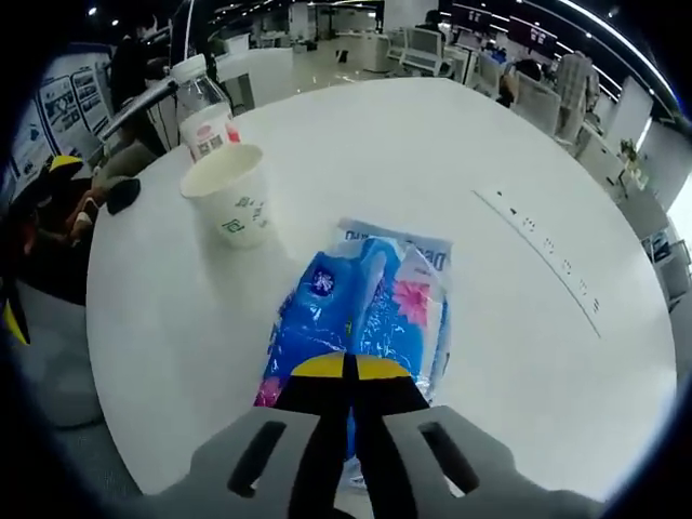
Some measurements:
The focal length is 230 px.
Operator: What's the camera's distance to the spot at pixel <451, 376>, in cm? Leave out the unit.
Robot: 15.2
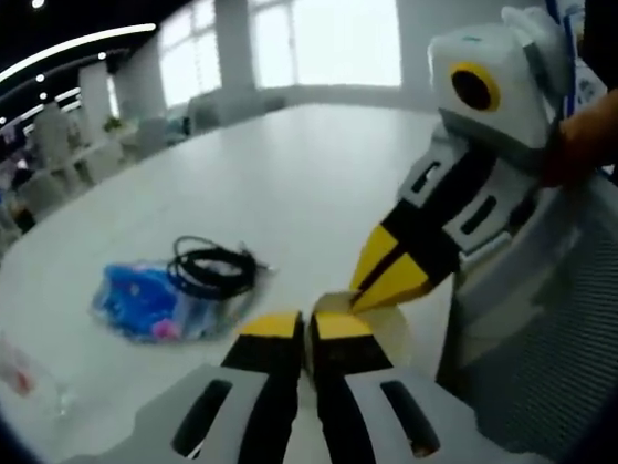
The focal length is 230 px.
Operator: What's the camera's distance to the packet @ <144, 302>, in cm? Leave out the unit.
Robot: 22.1
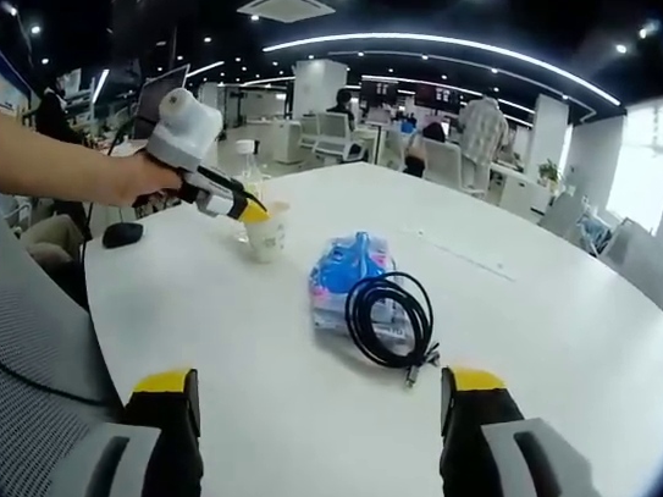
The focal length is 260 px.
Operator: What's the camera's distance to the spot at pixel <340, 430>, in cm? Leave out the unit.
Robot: 18.5
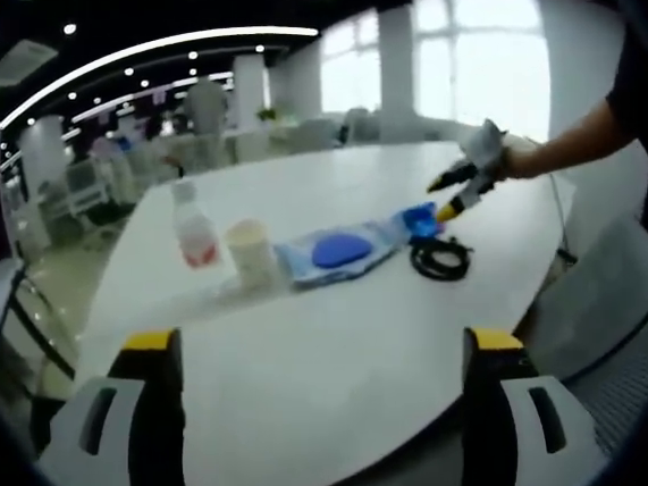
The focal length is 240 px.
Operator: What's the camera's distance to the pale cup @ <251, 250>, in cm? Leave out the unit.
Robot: 31.1
